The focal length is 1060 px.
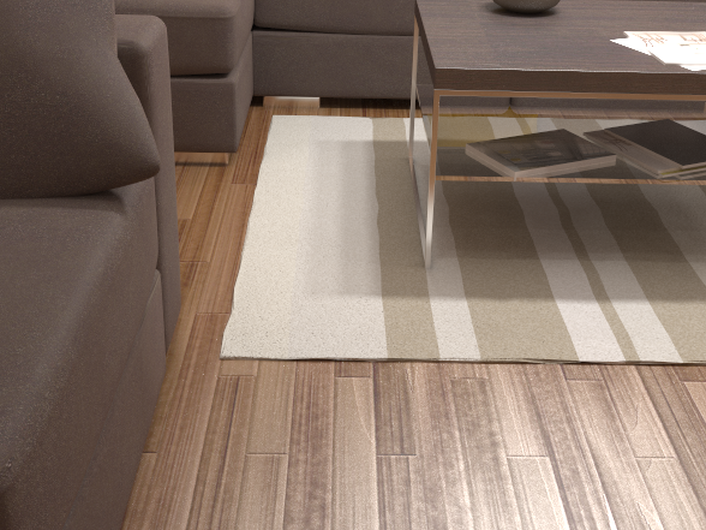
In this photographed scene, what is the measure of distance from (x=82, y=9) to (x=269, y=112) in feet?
7.16

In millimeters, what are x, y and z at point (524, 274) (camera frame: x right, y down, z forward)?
(454, 25, 2823)

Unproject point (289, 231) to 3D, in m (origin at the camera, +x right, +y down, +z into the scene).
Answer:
(-0.18, -0.10, 3.06)

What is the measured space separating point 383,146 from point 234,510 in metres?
1.99

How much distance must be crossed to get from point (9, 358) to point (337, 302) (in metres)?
1.36

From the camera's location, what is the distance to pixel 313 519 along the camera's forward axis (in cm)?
194

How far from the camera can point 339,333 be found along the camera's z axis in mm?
2530

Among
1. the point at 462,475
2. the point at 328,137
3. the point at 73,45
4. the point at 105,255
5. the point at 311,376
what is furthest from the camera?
the point at 328,137

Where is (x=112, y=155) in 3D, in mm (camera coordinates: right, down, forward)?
(-411, -187, 1820)

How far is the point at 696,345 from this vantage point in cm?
250

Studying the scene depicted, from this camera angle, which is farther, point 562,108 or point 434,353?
point 562,108

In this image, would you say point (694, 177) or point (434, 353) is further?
point (694, 177)

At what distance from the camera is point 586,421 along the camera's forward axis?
223 cm

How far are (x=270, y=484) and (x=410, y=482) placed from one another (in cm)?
26

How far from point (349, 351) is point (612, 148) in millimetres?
1019

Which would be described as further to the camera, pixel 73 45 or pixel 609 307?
pixel 609 307

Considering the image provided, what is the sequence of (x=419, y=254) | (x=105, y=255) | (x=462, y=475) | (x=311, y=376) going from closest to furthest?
(x=105, y=255), (x=462, y=475), (x=311, y=376), (x=419, y=254)

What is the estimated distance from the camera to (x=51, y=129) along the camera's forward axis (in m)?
1.80

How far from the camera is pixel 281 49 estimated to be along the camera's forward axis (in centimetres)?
400

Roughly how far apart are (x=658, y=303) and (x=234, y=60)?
5.05 ft

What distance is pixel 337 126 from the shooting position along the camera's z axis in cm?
392

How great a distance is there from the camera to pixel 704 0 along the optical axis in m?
3.91

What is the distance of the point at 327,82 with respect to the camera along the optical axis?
405 centimetres
